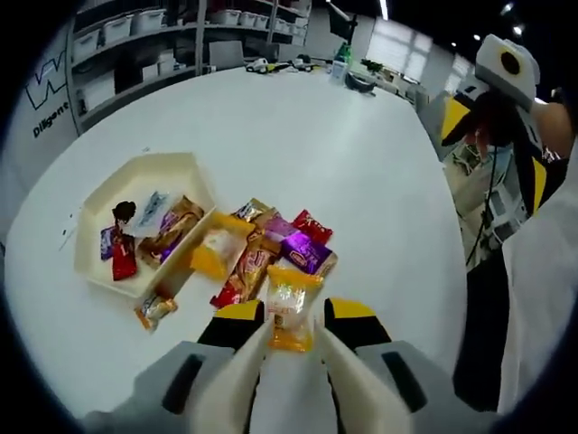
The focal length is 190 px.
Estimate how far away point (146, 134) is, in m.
0.313
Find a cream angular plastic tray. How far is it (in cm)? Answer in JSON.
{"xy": [161, 172], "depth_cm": 22.8}
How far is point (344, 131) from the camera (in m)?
0.402
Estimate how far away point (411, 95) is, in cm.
316.9
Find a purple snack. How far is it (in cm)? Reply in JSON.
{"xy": [305, 253], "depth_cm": 17.8}
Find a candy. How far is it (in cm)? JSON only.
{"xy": [303, 221], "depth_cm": 20.8}
